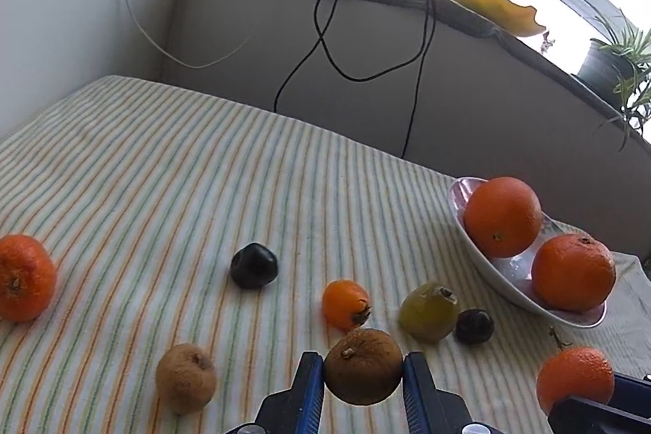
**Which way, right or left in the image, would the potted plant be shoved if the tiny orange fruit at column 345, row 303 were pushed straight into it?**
right

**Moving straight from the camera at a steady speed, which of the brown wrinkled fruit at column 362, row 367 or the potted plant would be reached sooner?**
the brown wrinkled fruit

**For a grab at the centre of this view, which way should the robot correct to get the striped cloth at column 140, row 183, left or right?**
left

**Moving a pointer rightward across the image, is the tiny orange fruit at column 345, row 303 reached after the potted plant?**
no

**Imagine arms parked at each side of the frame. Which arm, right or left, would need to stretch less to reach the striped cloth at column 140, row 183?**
left

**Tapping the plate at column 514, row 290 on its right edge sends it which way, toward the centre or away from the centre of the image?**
toward the centre

